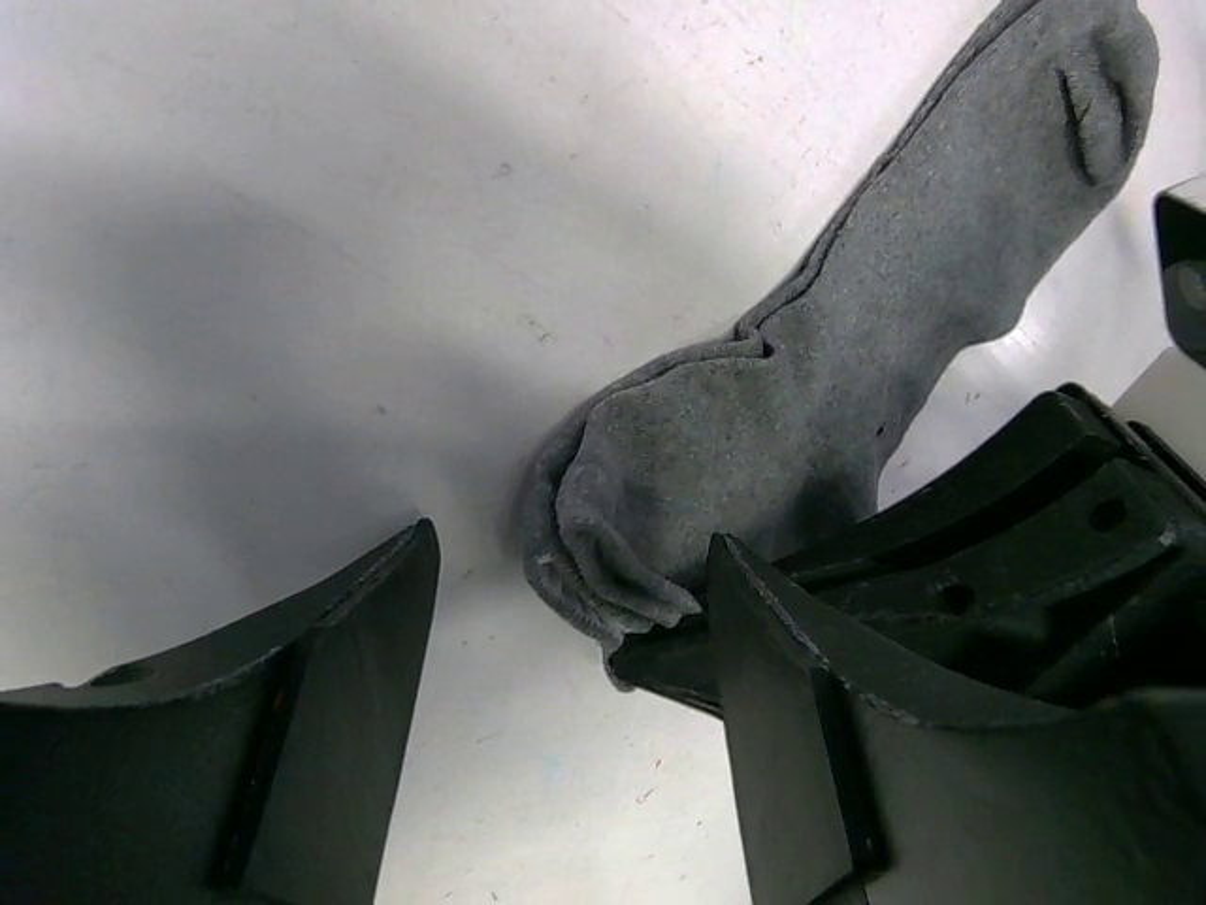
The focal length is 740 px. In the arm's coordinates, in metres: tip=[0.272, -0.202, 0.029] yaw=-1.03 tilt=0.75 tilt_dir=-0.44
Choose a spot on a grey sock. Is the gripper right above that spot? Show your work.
Grey sock: at (756, 434)
Going straight down, the gripper lands at: (517, 505)
Error right in the picture ~ 0.066 m
Error up in the picture ~ 0.003 m
Picture right, in the arm's axes = (cos(yaw), sin(yaw)) = (cos(-1.03), sin(-1.03)) = (0.515, -0.857)
Picture up, in the arm's axes = (-sin(yaw), cos(yaw)) = (0.857, 0.515)
Move = error right * picture right + error up * picture up = 0.066 * (0.515, -0.857) + 0.003 * (0.857, 0.515) = (0.037, -0.055) m
New position = tip + move = (0.272, -0.202) + (0.037, -0.055) = (0.309, -0.257) m
Distance to move = sqrt(0.037**2 + (-0.055)**2) = 0.066 m
Lined up (within 0.02 m)? 0.066 >= 0.02, so no
